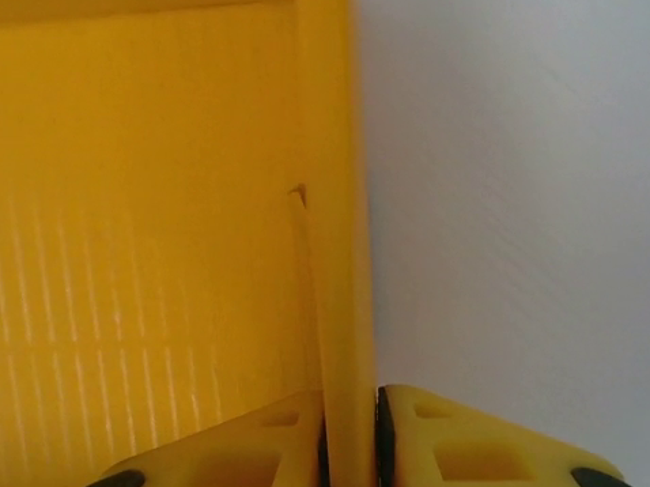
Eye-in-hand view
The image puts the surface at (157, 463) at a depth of 70 millimeters.
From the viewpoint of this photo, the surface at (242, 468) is 74 millimeters away.
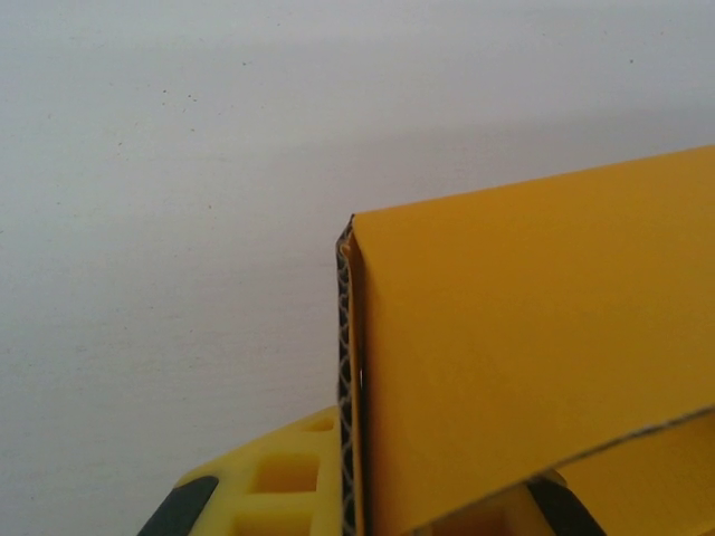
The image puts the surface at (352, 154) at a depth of 175 millimeters.
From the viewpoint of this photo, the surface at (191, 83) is 179 millimeters away.
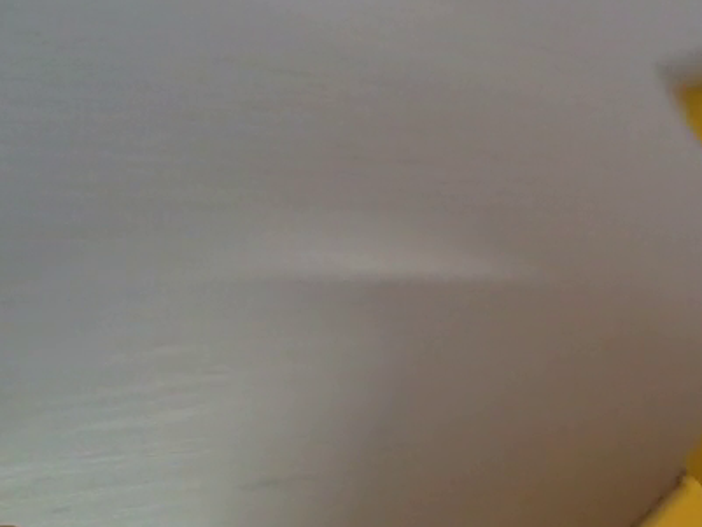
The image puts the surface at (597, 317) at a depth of 192 millimeters.
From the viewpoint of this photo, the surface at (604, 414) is 195 millimeters away.
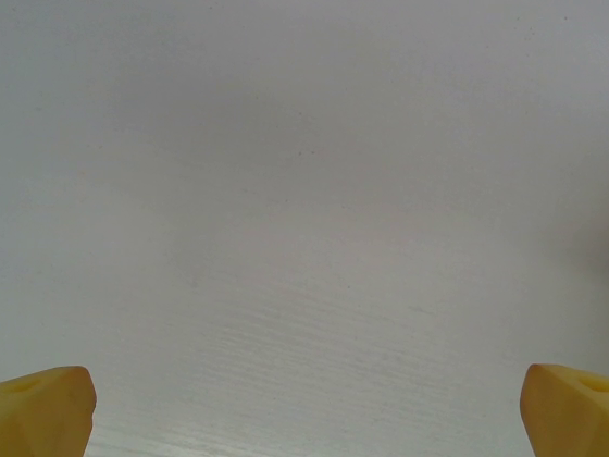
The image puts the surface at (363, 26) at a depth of 228 millimeters.
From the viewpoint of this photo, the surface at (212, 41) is 207 millimeters away.
